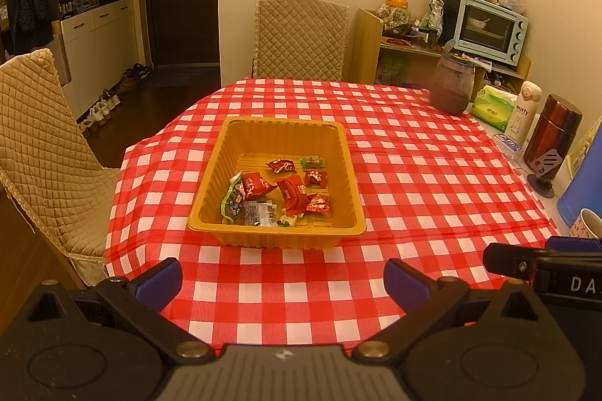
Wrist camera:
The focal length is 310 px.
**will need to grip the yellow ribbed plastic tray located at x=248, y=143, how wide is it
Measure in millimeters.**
Approximately 214 mm.

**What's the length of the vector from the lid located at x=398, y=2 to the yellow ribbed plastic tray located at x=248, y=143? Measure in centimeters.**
Approximately 124.3 cm.

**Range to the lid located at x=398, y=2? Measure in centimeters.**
Looks like 125.5 cm.

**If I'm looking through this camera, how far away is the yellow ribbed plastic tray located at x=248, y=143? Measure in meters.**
Approximately 0.569 m.

